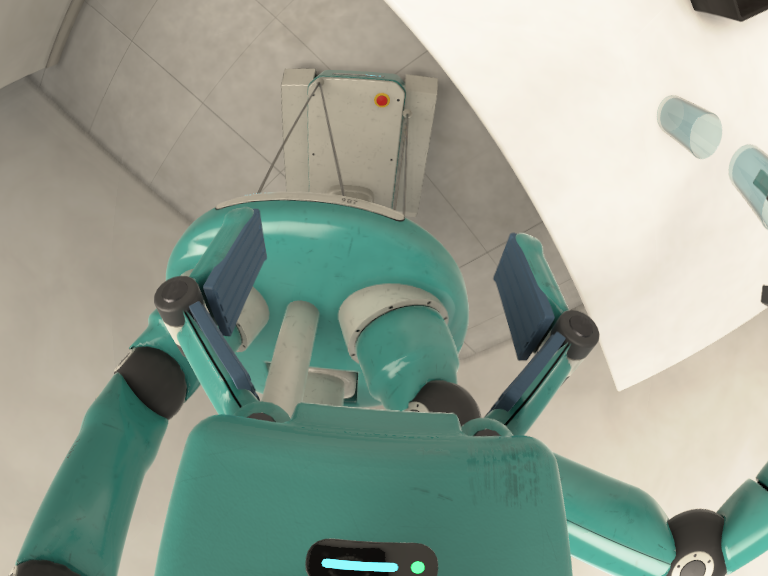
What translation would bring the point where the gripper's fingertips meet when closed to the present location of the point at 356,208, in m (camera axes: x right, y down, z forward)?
(-0.036, -0.085, 0.309)

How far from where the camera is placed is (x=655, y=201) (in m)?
0.492

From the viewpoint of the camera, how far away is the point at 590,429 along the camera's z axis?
1.388m

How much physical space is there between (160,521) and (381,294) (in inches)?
44.47

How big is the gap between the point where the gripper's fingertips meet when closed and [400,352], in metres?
0.291

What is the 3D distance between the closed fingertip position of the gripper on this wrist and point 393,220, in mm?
327

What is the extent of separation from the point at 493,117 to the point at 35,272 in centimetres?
145.1

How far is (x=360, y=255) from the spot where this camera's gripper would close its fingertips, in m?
0.310

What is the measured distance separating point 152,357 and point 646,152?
803 mm

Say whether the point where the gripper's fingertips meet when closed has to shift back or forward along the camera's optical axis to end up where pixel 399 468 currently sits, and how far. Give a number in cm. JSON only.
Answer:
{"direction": "back", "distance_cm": 8.5}

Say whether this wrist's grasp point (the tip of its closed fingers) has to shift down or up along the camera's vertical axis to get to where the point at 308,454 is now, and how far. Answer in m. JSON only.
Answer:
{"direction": "down", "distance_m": 0.045}

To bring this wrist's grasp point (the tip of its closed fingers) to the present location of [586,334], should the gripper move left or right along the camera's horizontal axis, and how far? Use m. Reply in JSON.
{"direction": "right", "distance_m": 0.061}

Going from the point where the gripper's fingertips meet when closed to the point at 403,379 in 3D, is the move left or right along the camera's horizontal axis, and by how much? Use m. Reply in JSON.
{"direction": "right", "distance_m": 0.023}

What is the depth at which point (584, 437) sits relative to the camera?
4.546 feet

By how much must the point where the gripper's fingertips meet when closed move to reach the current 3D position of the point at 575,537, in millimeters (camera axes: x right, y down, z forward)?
(169, 238, 82)

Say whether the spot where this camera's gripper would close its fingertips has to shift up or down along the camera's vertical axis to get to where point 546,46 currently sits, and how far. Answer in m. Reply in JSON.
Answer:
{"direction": "up", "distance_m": 0.303}

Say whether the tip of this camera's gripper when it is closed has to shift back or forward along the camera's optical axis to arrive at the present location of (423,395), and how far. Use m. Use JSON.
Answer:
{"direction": "forward", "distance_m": 0.251}

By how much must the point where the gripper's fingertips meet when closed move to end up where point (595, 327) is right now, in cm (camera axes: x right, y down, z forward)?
(6.6, 3.0, -4.1)

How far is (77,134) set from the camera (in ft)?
3.530

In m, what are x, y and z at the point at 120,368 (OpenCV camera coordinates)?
(-0.341, 0.104, 0.351)
